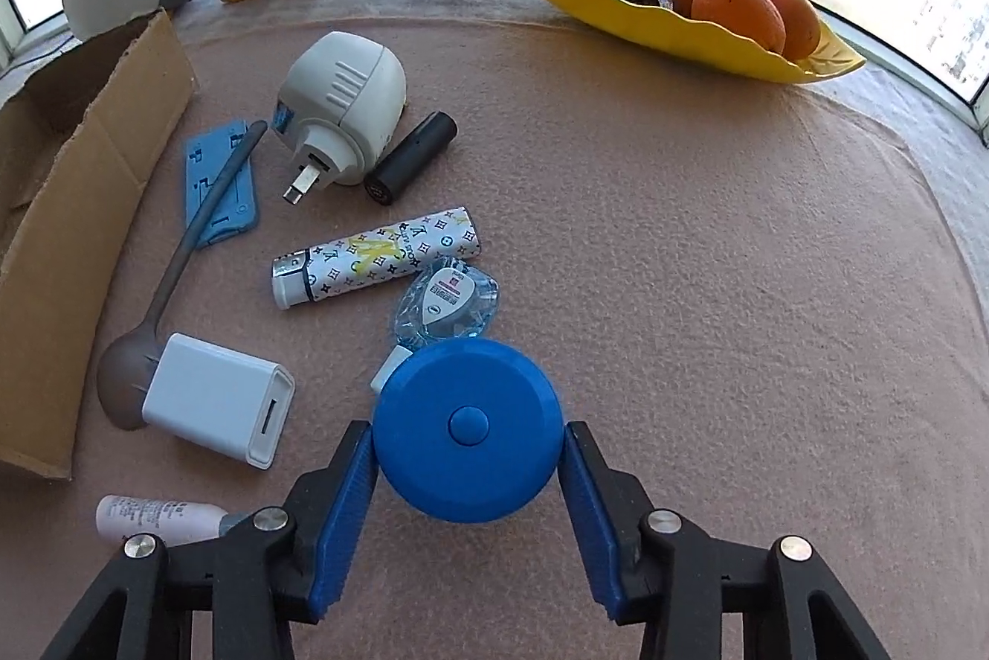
Question: Which half of the picture (right or left) would you mask so that the part of the yellow dish seen at (664, 30) disappears?
Answer: right

Question: Which way must the camera pan, left or right, for the yellow dish seen at (664, 30) to arrive at the middle of the frame?
Answer: right

